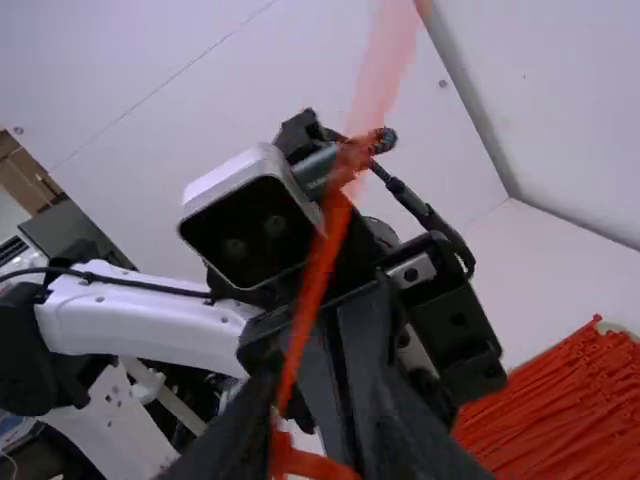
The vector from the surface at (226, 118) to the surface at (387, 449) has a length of 0.77 m.
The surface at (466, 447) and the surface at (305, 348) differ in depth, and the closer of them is the surface at (305, 348).
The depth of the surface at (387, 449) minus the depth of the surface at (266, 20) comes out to -0.63 m.
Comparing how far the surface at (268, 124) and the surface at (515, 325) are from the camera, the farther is the surface at (268, 124).
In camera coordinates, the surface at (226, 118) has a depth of 0.76 m.
